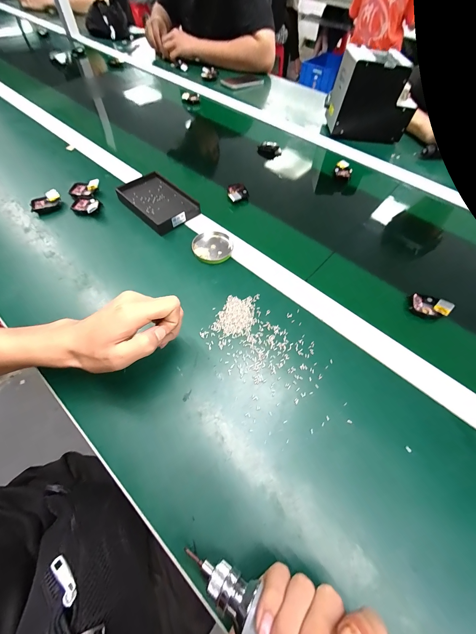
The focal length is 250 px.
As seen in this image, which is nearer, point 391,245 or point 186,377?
point 186,377

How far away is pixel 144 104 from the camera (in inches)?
35.54

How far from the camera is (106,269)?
0.376 meters

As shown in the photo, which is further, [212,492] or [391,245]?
[391,245]

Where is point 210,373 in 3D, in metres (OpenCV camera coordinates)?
(-0.034, 0.068, 0.299)

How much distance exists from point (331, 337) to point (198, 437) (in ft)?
0.679

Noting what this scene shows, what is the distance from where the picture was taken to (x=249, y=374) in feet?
0.984

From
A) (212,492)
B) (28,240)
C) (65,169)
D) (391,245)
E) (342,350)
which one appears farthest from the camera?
(391,245)

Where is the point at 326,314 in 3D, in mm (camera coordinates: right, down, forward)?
(125, -3, 346)

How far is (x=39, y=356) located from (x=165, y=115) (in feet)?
3.668

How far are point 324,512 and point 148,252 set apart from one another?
0.402 meters

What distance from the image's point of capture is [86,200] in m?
0.442

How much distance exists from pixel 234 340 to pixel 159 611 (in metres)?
0.322

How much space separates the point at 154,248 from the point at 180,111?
91.7 cm

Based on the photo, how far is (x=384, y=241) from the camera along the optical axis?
3.102 ft

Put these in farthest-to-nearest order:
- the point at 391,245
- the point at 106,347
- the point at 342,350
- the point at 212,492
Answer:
the point at 391,245 > the point at 342,350 > the point at 212,492 > the point at 106,347

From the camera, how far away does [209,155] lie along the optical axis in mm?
1235

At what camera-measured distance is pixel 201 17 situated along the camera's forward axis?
89.9 centimetres

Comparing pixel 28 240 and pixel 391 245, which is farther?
pixel 391 245

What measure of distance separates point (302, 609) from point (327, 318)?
276 mm

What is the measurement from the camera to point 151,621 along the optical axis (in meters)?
0.276

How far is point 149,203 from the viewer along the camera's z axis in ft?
1.432

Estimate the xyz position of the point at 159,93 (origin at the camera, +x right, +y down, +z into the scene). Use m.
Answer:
(-0.279, -0.788, 0.865)
